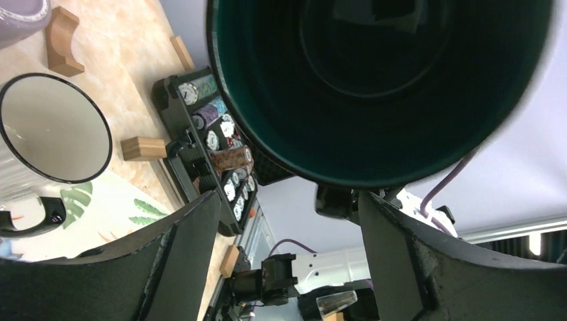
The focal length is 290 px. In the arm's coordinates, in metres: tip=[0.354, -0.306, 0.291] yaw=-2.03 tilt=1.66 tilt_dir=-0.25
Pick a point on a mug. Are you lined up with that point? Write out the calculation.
Mug: at (55, 142)
Where the gripper would land, going straight down: left of the picture
Error right in the picture ≈ -0.043 m (as if seen from straight overhead; perspective puts the point's pixel right of the landing spot)
Error up in the picture ≈ 0.116 m
Picture right, in the arm's axes = (cos(yaw), sin(yaw)) = (cos(-2.03), sin(-2.03)) = (-0.443, -0.896)
Picture up, in the arm's axes = (-sin(yaw), cos(yaw)) = (0.896, -0.443)
Move = error right × picture right + error up × picture up = -0.043 × (-0.443, -0.896) + 0.116 × (0.896, -0.443) = (0.123, -0.013) m
New position = tip + move = (0.354, -0.306) + (0.123, -0.013) = (0.477, -0.319) m
Length of the move = √(0.123² + (-0.013)²) = 0.124 m
Lined up (within 0.02 m)? 0.124 ≥ 0.02, so no
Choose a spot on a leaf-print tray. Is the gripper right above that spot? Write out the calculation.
Leaf-print tray: at (111, 208)
Where the gripper would land, going straight down: left of the picture
Error right in the picture ≈ 0.067 m
Error up in the picture ≈ 0.147 m
Picture right, in the arm's axes = (cos(yaw), sin(yaw)) = (cos(-2.03), sin(-2.03)) = (-0.443, -0.896)
Picture up, in the arm's axes = (-sin(yaw), cos(yaw)) = (0.896, -0.443)
Move = error right × picture right + error up × picture up = 0.067 × (-0.443, -0.896) + 0.147 × (0.896, -0.443) = (0.102, -0.125) m
New position = tip + move = (0.354, -0.306) + (0.102, -0.125) = (0.456, -0.431) m
Length of the move = √(0.102² + (-0.125)²) = 0.161 m
Lined up (within 0.02 m)? 0.161 ≥ 0.02, so no
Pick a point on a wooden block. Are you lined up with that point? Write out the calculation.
Wooden block: at (142, 148)
Where the gripper would land, going straight down: left of the picture
Error right in the picture ≈ 0.041 m
Error up in the picture ≈ 0.231 m
Picture right, in the arm's axes = (cos(yaw), sin(yaw)) = (cos(-2.03), sin(-2.03)) = (-0.443, -0.896)
Picture up, in the arm's axes = (-sin(yaw), cos(yaw)) = (0.896, -0.443)
Move = error right × picture right + error up × picture up = 0.041 × (-0.443, -0.896) + 0.231 × (0.896, -0.443) = (0.189, -0.139) m
New position = tip + move = (0.354, -0.306) + (0.189, -0.139) = (0.543, -0.445) m
Length of the move = √(0.189² + (-0.139)²) = 0.235 m
Lined up (within 0.02 m)? 0.235 ≥ 0.02, so no
